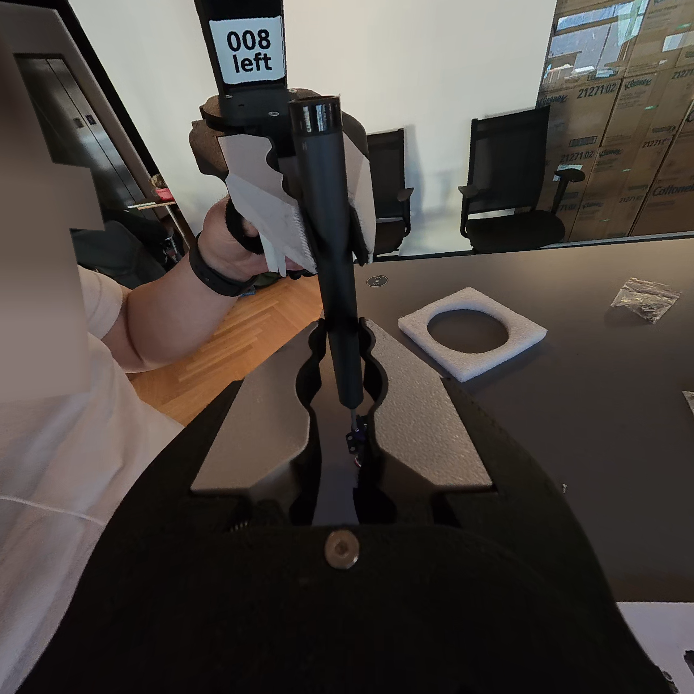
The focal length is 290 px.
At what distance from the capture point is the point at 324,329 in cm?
12.6

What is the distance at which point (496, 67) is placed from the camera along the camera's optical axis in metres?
1.69

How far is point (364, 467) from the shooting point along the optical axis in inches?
9.58

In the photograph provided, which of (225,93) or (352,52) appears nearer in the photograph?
(225,93)

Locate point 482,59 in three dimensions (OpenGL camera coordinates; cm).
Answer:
(78.2, 165.7, -167.8)

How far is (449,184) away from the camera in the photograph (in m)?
2.14

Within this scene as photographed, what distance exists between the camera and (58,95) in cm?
363.9

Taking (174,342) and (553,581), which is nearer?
(553,581)

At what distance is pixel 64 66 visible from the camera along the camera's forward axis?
3653 millimetres

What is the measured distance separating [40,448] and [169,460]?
0.621 ft

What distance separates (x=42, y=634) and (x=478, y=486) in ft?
0.77

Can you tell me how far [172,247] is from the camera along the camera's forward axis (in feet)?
7.62

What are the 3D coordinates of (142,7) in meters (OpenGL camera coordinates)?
(-1.233, 2.052, -1.759)

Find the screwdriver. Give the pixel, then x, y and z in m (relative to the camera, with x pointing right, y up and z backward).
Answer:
(330, 225), at (-0.006, 0.046, -0.109)

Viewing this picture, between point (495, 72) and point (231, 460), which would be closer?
point (231, 460)

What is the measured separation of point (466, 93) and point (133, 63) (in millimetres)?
2199

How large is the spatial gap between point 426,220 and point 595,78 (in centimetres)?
119.2

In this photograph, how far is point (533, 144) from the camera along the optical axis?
181.6cm
